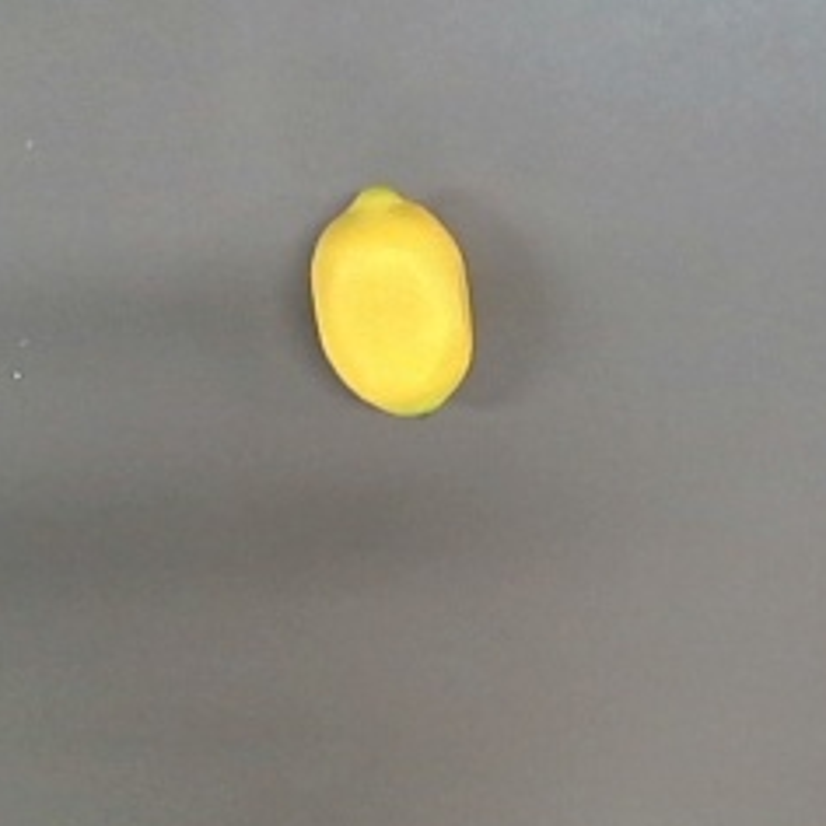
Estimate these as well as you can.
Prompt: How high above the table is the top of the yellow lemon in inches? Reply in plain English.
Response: It reaches 2.0 inches.

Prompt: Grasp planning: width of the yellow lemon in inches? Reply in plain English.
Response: About 2.3 inches, judging by the image.

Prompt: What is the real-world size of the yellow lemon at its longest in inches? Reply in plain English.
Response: Around 3.6 inches, longest side.

